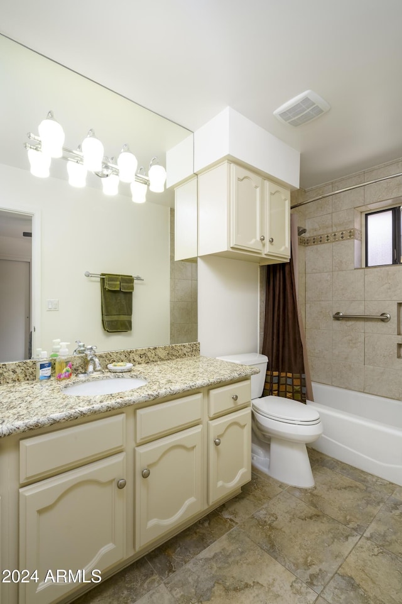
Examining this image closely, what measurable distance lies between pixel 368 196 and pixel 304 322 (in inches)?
50.7

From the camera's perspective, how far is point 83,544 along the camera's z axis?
1.01 m

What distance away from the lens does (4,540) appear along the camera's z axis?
0.87 m

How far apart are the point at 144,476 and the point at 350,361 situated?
2.12 m

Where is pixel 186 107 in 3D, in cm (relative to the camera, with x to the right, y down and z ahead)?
(-9, -118, 167)

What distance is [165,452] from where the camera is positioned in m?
1.23

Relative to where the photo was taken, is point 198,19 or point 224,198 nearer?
point 198,19

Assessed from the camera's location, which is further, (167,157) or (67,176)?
(167,157)

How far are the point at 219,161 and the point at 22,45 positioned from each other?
43.2 inches

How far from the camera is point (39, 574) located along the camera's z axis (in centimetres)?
92

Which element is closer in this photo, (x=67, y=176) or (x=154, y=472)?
(x=154, y=472)

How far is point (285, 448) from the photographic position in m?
1.82

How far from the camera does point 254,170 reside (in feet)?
6.08

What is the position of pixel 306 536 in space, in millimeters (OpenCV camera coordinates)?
(530, 1173, 1377)

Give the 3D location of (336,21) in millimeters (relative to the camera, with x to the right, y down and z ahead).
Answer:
(578, -1199, 1174)

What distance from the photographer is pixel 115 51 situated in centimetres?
131

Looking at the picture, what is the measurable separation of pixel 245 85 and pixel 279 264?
1.26m

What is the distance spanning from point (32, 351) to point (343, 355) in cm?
249

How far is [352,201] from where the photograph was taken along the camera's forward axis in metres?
2.52

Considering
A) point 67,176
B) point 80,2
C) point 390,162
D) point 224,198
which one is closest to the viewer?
point 80,2

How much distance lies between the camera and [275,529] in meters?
1.42

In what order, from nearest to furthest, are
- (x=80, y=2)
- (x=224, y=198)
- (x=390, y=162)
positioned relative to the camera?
(x=80, y=2) → (x=224, y=198) → (x=390, y=162)

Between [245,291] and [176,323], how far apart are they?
28.8 inches
